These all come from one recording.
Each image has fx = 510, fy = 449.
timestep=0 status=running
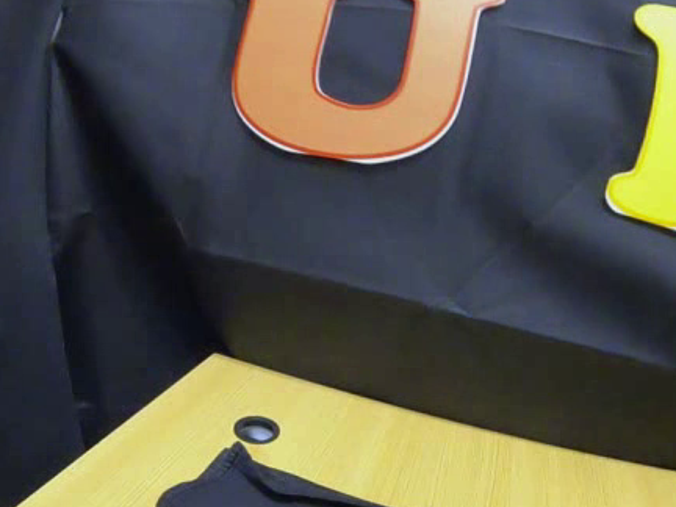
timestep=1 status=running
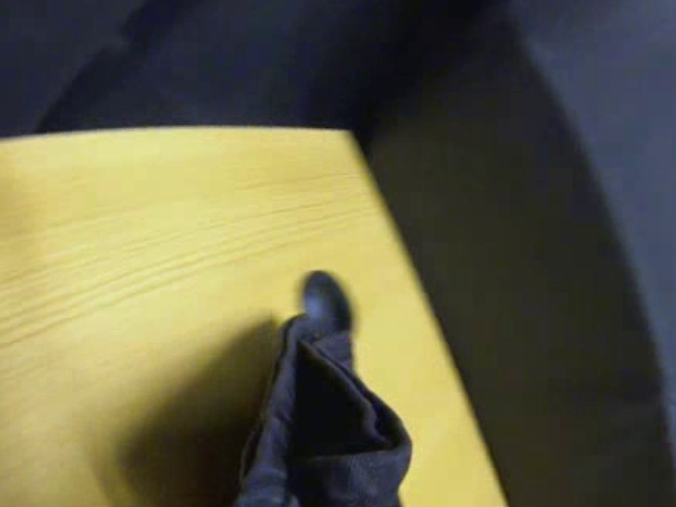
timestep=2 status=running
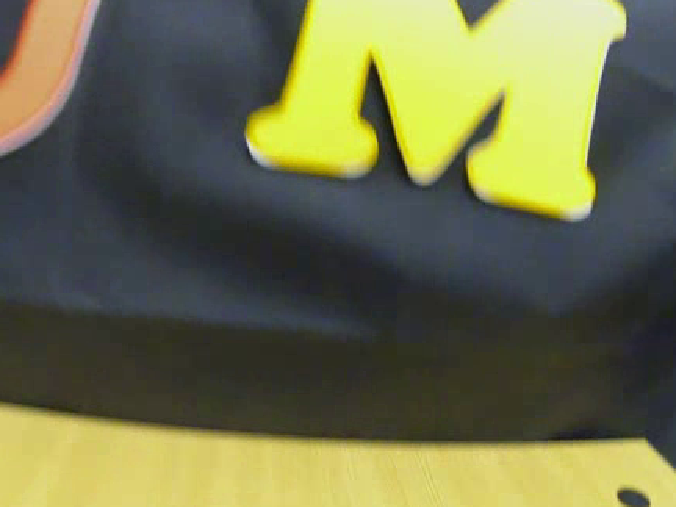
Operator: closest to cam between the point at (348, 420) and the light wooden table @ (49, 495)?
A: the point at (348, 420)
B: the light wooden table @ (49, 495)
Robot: B
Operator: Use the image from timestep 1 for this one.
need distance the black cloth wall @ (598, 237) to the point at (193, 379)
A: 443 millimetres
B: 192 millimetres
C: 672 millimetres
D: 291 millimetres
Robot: D
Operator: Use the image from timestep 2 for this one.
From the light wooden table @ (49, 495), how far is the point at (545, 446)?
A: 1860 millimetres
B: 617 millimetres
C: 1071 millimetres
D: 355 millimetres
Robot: B
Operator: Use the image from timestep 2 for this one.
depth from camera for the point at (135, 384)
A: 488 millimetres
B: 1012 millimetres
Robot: A
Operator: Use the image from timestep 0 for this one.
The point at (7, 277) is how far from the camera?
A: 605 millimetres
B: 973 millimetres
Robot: A
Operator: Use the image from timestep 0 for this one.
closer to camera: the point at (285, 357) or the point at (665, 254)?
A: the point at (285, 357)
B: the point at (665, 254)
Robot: B
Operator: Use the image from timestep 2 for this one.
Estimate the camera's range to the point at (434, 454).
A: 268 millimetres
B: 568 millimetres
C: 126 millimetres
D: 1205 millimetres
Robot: B
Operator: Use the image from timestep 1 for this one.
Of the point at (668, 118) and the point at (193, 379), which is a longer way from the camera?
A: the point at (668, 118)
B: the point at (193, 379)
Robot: A
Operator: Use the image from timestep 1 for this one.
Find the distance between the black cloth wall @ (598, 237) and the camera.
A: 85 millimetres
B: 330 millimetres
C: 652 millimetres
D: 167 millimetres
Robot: B
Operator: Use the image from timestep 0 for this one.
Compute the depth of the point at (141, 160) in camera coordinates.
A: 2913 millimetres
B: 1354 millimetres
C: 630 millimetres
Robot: C
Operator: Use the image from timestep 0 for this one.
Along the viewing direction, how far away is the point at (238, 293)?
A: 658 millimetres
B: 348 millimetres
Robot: A
